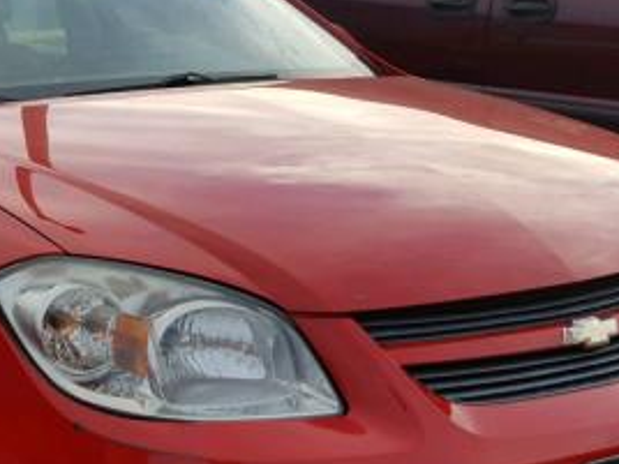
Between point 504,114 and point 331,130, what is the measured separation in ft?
1.80

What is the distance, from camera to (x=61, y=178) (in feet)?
8.05

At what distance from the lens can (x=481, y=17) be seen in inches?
215

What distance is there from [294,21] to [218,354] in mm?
1841

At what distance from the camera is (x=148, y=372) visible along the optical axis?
2.14m

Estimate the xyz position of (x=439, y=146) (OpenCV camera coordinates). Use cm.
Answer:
(25, -16, 282)

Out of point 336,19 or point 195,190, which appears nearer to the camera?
point 195,190

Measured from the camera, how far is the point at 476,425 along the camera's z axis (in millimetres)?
2189

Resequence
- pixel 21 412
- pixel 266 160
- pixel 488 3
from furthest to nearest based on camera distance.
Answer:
pixel 488 3, pixel 266 160, pixel 21 412

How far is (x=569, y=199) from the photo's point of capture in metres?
2.60

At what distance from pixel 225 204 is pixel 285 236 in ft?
0.47

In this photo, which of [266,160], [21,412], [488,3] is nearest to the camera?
[21,412]

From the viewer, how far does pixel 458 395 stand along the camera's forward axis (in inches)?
87.7

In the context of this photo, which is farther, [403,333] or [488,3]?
[488,3]

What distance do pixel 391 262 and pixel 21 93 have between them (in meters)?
1.12

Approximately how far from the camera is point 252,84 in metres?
3.33

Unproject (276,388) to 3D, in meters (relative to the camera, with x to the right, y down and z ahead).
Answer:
(-0.05, 0.24, 2.16)

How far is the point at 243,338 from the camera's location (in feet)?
7.16

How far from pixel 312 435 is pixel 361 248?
34 centimetres

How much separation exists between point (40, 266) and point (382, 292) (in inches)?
20.9

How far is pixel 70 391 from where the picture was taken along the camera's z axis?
2125 millimetres

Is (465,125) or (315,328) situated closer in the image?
(315,328)

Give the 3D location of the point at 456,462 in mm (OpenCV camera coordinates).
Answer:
(213, 338, 2139)
